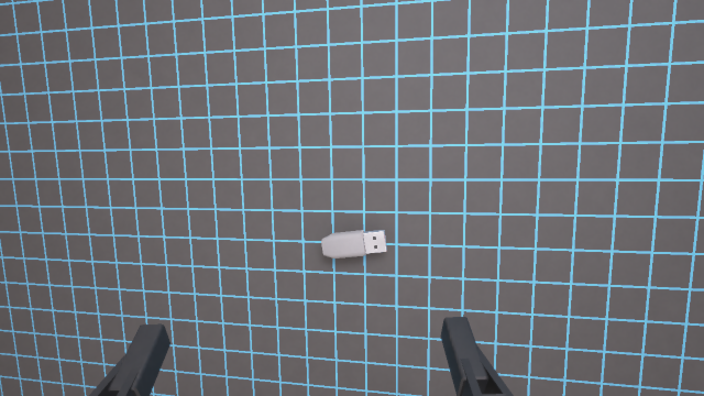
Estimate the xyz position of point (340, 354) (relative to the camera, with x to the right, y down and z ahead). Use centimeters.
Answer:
(-0.7, 9.7, 24.9)

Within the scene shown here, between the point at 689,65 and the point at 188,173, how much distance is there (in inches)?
10.80

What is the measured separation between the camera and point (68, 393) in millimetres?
295

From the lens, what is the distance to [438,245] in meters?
0.228

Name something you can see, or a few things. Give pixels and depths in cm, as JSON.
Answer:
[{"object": "USB stick", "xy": [353, 243], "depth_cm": 22.6}]

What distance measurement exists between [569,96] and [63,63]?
301mm

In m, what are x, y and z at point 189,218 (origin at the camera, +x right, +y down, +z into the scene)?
(-0.103, 0.013, 0.255)

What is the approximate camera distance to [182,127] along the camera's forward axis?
247 millimetres

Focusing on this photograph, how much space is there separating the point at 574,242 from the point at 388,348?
121 mm

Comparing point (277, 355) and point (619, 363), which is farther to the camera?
point (277, 355)

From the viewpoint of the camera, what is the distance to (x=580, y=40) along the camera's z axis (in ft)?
0.656

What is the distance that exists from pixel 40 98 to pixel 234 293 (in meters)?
0.181

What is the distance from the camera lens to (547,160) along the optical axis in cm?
21.1

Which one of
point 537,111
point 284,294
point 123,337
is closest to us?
point 537,111

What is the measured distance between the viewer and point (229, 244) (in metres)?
0.253

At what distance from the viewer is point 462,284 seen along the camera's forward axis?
0.229m

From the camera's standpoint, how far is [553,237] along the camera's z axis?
21.6 cm
